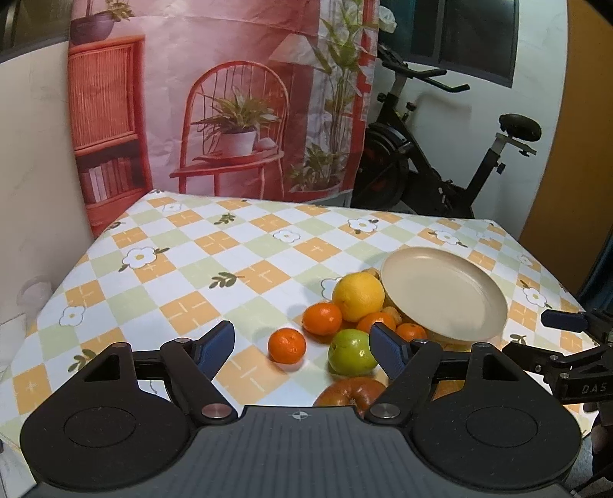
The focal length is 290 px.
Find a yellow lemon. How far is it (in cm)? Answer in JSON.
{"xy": [358, 294], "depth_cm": 29.4}
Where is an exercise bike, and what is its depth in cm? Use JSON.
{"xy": [386, 180], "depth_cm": 141.0}
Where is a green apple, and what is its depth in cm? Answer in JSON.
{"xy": [349, 357], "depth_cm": 23.9}
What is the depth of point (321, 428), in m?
0.06
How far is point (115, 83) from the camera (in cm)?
51.3
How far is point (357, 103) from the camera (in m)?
1.17
